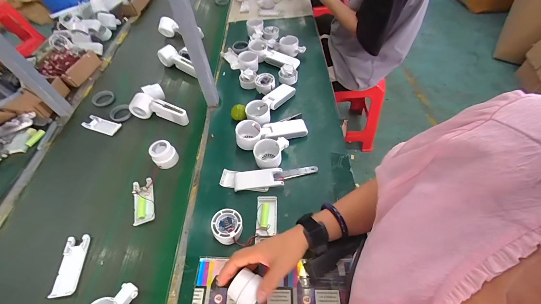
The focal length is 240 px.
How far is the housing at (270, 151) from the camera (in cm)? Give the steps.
Edge pixels: (254, 146), (288, 146)
Physical span ≈ 7.7 cm
Span in the image = 288 − 254 = 34 px
Depth = focal length × physical span / span in the image = 240 × 7.7 / 34 = 54.4 cm
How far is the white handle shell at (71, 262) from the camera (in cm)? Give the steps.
Edge pixels: (83, 234), (61, 297)
Physical span ≈ 12.6 cm
Span in the image = √((83 − 61)² + (297 − 234)²) = 67 px
Depth = focal length × physical span / span in the image = 240 × 12.6 / 67 = 45.1 cm
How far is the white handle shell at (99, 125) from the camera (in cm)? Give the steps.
Edge pixels: (82, 122), (116, 132)
Physical span ≈ 9.9 cm
Span in the image = √((116 − 82)² + (132 − 122)²) = 35 px
Depth = focal length × physical span / span in the image = 240 × 9.9 / 35 = 67.9 cm
